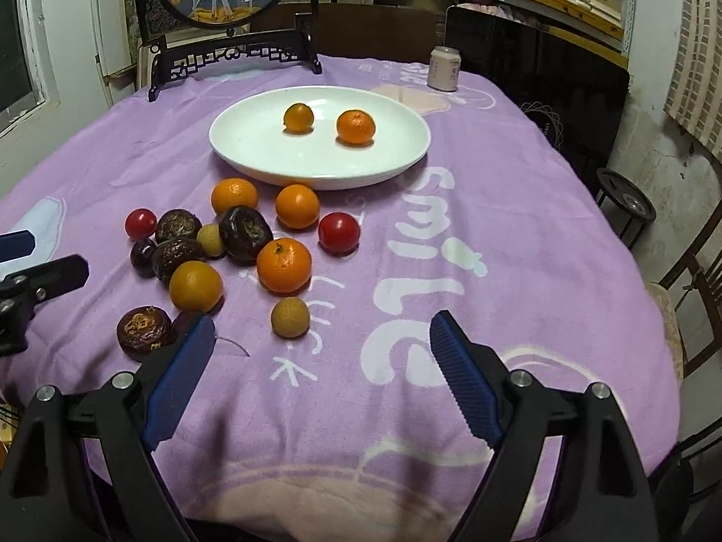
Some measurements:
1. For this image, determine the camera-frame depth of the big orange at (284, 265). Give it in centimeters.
Roughly 20.0 cm
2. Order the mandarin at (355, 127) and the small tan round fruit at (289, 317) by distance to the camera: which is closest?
The small tan round fruit
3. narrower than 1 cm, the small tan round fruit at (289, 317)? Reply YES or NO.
NO
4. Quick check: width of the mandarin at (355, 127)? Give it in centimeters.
Roughly 4.5 cm
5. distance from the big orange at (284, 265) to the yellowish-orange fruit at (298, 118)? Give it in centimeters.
Roughly 22.4 cm
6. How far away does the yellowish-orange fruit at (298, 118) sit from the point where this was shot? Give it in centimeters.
Roughly 35.8 cm
